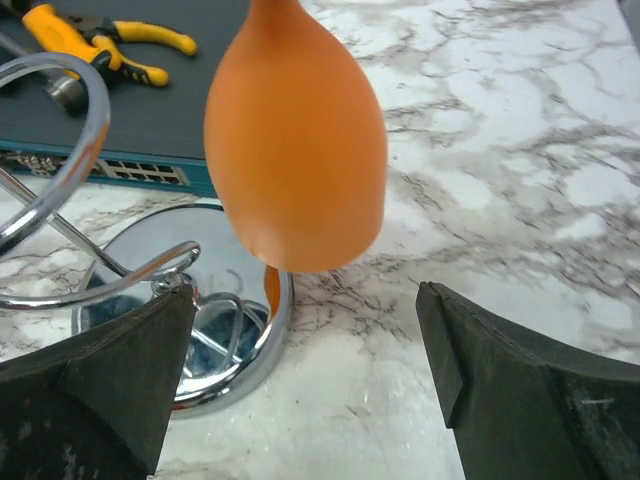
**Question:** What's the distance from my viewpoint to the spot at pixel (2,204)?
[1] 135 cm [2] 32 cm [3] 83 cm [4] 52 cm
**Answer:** [2] 32 cm

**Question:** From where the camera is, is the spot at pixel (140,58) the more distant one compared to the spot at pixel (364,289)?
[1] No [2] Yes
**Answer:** [2] Yes

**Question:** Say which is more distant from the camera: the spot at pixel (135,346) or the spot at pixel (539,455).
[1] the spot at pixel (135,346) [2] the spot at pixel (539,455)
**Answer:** [1] the spot at pixel (135,346)

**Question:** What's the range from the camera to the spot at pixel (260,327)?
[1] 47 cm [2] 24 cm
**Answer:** [2] 24 cm

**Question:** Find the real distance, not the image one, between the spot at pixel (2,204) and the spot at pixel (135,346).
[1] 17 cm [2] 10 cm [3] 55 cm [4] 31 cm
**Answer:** [4] 31 cm

